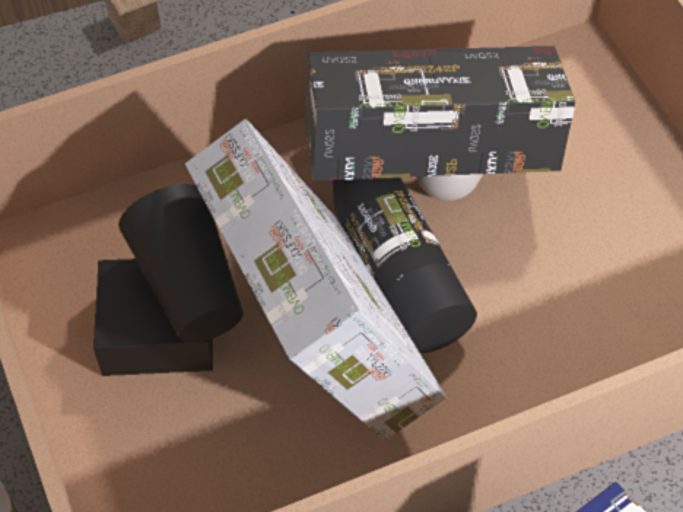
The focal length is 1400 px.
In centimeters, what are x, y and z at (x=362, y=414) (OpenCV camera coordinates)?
(1.5, 11.1, 97.5)

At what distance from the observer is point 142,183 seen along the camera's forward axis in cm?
118.0

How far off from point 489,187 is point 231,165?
0.888 feet

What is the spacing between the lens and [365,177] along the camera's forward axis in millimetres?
1091

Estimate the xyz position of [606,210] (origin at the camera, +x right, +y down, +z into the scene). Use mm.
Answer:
(218, -37, 1157)

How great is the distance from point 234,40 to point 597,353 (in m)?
0.377

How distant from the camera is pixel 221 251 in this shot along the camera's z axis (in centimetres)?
103.1

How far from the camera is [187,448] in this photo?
3.414ft

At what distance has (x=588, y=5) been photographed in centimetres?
125.7

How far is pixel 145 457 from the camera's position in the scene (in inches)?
40.82

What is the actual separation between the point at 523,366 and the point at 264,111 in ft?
1.027

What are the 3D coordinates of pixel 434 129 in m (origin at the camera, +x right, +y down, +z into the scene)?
(0.070, -0.096, 1.064)

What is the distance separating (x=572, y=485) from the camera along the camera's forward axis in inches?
40.27

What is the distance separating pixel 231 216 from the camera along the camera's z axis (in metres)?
0.970

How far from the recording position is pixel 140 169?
3.879 ft
